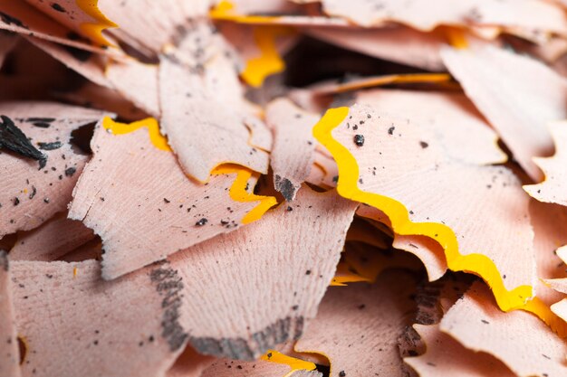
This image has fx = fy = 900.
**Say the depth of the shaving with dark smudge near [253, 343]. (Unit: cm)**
Roughly 4.4 centimeters from the viewpoint.

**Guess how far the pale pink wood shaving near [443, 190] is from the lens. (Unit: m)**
The pale pink wood shaving near [443, 190] sits about 0.051 meters away.

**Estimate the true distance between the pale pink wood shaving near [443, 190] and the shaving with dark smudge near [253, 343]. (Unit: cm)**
Roughly 1.4 centimeters.

